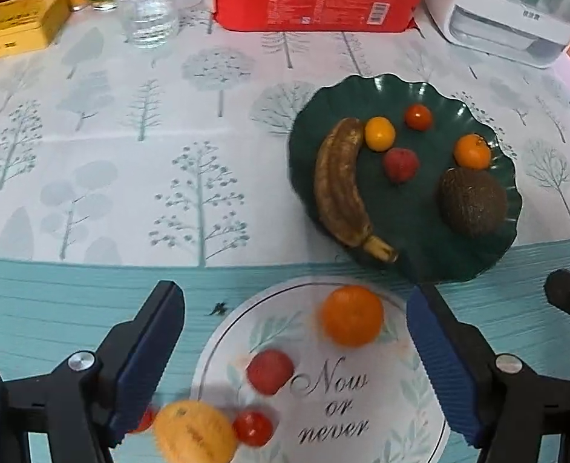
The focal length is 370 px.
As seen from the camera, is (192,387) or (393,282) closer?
(192,387)

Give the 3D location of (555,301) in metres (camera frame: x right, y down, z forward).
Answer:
(0.128, 0.037, 0.142)

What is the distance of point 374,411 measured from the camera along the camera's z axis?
25.5 centimetres

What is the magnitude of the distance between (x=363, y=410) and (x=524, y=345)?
16.6 cm

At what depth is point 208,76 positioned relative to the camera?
1.288 ft

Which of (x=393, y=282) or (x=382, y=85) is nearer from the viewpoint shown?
(x=393, y=282)

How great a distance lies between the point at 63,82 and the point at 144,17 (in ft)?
0.431

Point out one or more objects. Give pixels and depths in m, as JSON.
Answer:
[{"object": "yellow tin", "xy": [12, 27], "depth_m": 0.359}, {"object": "brown banana", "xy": [342, 187], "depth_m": 0.288}, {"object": "avocado", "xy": [473, 201], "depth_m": 0.281}, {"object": "dark green plate", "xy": [505, 230], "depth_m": 0.307}, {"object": "red fruit", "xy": [400, 164], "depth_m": 0.318}, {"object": "mandarin", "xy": [473, 151], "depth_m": 0.333}]

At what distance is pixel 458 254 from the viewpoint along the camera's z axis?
1.014ft

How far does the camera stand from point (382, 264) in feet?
0.909

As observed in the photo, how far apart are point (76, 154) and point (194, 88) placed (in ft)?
0.486

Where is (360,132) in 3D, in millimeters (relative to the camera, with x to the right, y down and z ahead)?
(71, -92, 335)

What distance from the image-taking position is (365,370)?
0.884ft

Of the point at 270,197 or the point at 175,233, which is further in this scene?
the point at 270,197

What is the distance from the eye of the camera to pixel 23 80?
37.4 centimetres

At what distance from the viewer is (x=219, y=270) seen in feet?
0.968

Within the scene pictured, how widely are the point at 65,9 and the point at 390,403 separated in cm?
65.2

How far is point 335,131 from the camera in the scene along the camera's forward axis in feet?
1.072
